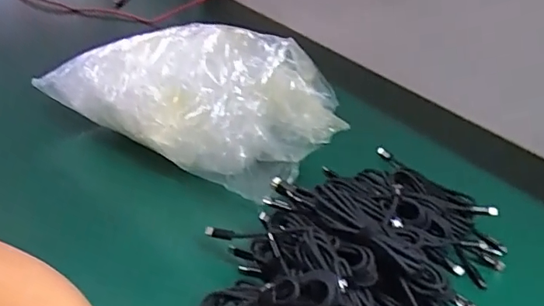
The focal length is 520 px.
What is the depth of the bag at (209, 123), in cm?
59.2
